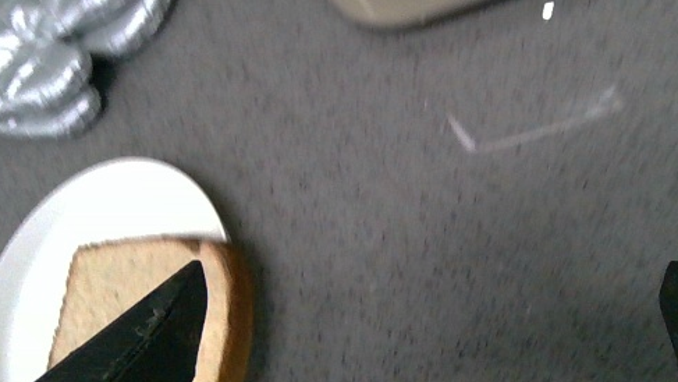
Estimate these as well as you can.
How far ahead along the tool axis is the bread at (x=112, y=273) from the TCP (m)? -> 0.153 metres
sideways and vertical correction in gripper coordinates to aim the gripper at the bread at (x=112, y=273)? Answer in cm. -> 15.4 centimetres left; 14.1 centimetres down
